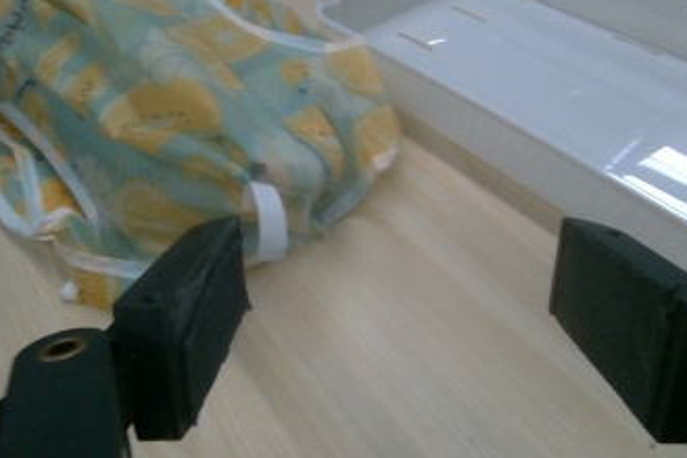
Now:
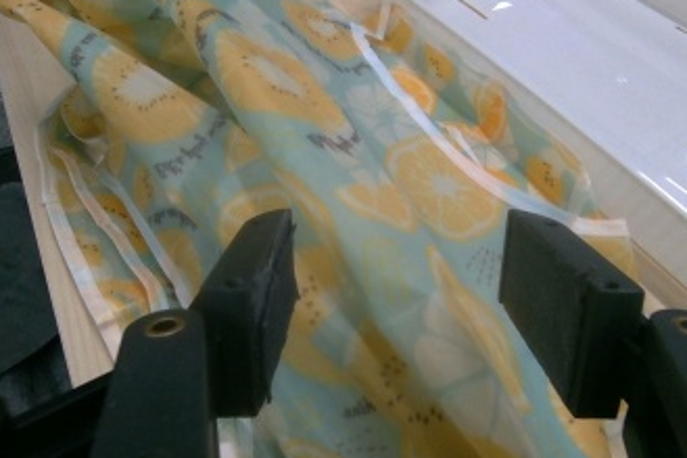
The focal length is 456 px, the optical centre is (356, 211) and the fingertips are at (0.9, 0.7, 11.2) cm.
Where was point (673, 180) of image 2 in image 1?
[637, 178]
